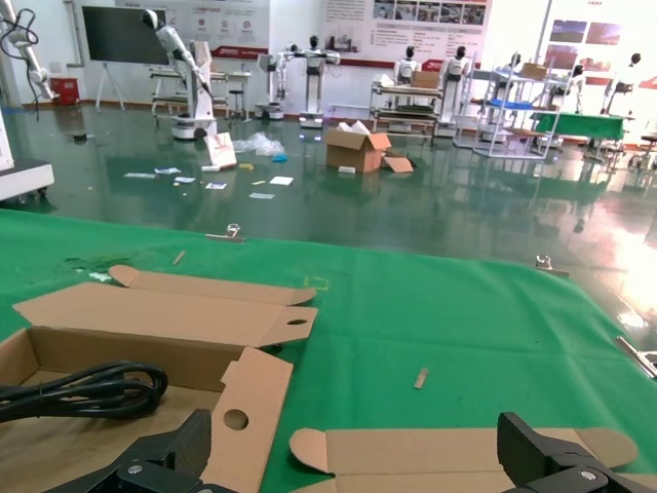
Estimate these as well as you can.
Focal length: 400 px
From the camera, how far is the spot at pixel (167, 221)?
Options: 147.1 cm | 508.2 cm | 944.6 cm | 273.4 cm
273.4 cm
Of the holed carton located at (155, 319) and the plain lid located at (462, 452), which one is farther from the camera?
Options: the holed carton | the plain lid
the holed carton
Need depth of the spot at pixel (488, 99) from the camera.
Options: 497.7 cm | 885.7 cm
497.7 cm
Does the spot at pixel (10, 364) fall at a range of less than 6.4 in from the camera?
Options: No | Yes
No
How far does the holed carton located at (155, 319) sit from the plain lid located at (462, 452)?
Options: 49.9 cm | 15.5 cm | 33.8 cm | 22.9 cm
33.8 cm
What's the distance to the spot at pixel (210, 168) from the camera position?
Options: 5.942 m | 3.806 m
3.806 m
